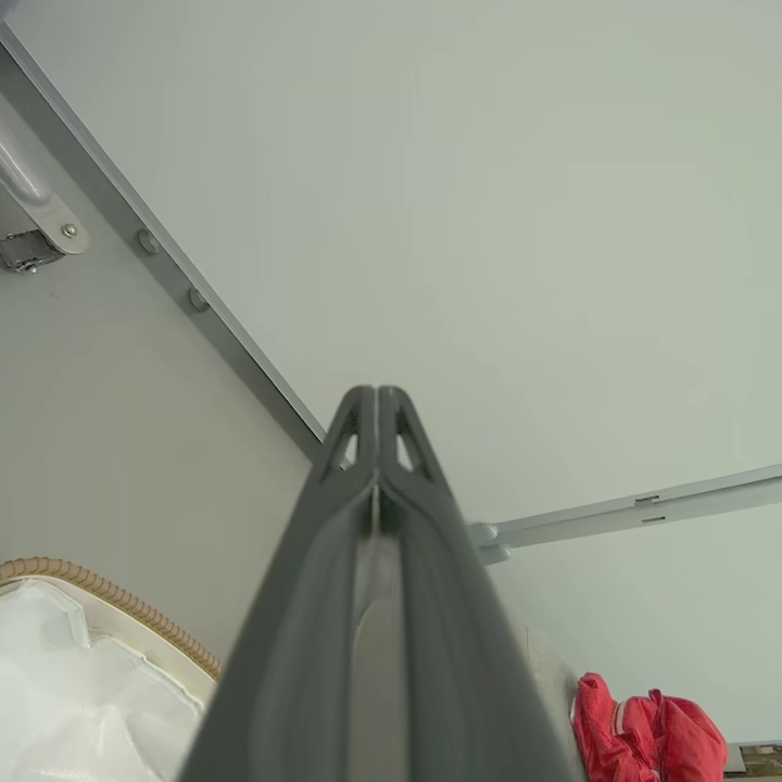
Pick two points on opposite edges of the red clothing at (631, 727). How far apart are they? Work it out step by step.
Actual span ≈ 15.6 cm
Endpoints: (574, 727), (716, 727)
Apparent span = 716 - 574 = 142 px
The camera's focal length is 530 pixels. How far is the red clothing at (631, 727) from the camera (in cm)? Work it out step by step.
Distance from the camera = focal length · actual span / apparent span = 530 · 15.6 / 142 = 58.2 cm
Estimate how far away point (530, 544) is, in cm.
92.2
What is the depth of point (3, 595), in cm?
33.0
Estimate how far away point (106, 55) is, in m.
0.532
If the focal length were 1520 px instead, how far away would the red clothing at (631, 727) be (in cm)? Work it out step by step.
Distance from the camera = focal length · actual span / apparent span = 1520 · 15.6 / 142 = 167.0 cm
